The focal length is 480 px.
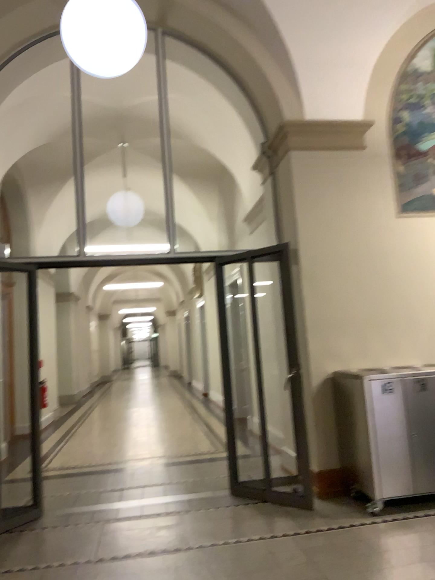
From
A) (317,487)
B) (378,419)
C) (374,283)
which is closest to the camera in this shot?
(378,419)

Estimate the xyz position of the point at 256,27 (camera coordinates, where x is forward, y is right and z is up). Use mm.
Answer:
(4410, 362, 2349)

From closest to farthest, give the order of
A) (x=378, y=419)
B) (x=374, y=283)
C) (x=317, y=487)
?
(x=378, y=419), (x=317, y=487), (x=374, y=283)

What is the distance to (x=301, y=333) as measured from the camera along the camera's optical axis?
4.22 meters

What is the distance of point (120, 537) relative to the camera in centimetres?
344

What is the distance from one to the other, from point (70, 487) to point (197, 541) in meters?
2.02

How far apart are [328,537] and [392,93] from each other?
156 inches

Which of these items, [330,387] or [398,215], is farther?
[398,215]

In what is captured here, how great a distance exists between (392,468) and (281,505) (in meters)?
0.93

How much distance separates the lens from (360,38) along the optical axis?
4.51 metres

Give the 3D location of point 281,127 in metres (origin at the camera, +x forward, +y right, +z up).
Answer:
(4.55, 0.61, 1.48)

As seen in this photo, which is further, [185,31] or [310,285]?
[185,31]

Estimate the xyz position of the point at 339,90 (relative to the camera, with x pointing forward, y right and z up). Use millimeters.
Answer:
(4559, 1168, 1828)

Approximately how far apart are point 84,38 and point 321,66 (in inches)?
102

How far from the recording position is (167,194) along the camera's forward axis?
4.06m

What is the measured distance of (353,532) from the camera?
127 inches

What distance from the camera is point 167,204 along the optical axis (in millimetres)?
4055

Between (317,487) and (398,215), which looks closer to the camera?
(317,487)

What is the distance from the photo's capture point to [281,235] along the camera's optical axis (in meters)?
4.41

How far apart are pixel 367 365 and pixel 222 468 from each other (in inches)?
72.2

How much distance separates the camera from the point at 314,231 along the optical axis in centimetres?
437

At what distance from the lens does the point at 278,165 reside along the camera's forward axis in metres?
4.47

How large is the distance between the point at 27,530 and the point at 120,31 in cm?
356
